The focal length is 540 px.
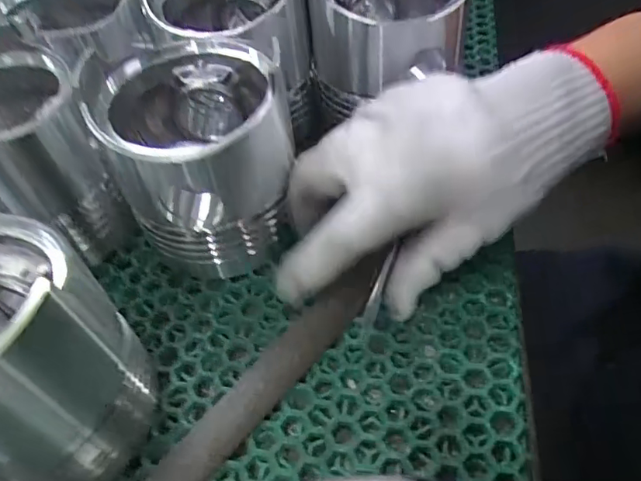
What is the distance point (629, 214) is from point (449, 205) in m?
0.26

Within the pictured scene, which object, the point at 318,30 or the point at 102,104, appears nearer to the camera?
the point at 102,104

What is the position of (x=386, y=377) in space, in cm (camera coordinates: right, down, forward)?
(2.8, 5.9, 23.1)

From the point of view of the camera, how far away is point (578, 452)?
1.180 feet

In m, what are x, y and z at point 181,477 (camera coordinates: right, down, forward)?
(-0.053, 0.091, 0.207)

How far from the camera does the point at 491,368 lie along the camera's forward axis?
0.23 metres

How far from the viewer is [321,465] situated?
0.21 meters

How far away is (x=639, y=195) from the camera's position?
1.325 ft

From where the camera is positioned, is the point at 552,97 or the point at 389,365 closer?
the point at 389,365

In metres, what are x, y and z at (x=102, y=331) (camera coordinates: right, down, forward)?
(-0.084, 0.035, 0.206)

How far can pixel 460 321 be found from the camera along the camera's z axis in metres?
0.25

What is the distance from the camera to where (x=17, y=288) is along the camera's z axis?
0.625 ft

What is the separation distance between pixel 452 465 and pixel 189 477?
10.1cm

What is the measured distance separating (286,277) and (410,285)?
0.06 metres

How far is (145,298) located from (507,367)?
172 millimetres

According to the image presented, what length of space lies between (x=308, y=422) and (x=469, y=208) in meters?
0.11

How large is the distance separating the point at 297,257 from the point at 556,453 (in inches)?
10.39

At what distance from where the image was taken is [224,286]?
0.27 m

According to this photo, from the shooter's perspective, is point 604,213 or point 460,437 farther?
point 604,213

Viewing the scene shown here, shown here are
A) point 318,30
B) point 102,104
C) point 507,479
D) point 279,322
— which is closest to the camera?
point 507,479

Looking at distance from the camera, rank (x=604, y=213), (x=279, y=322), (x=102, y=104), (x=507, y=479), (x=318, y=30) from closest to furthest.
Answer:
(x=507, y=479), (x=102, y=104), (x=279, y=322), (x=318, y=30), (x=604, y=213)

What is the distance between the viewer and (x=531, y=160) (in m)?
0.23

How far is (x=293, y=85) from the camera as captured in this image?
0.31m
